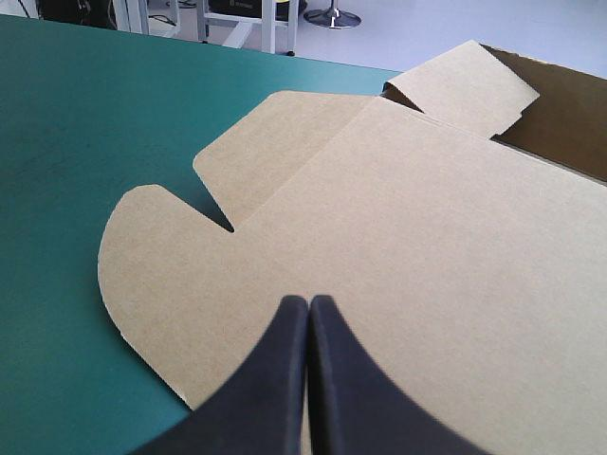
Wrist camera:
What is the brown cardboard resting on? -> A dark green surface
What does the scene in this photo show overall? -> A brown cardboard box with its lid and flaps spread open lies on a dark teal-green surface. Dark gripper fingers reach in from the bottom of the view. A pale floor and the base of some furniture are visible in the background.
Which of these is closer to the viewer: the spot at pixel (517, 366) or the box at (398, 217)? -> The spot at pixel (517, 366).
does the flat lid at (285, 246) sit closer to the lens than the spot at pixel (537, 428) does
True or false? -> False.
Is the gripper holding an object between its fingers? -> No, the gripper's fingers are close together with no object visible between them.
